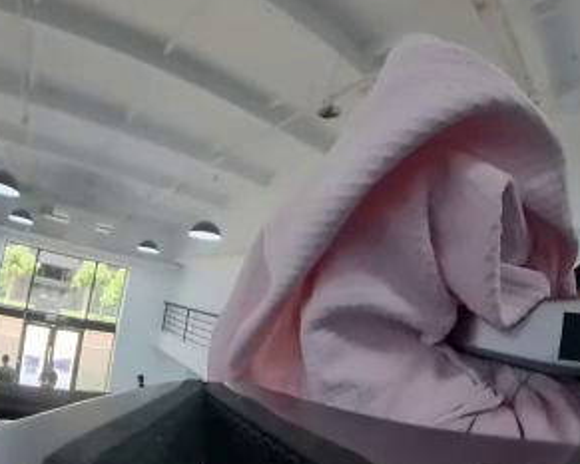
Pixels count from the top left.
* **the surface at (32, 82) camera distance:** 2.7 m
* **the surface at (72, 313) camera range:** 5.3 m
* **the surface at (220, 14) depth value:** 2.4 m
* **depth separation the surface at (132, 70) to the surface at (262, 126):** 1.2 m
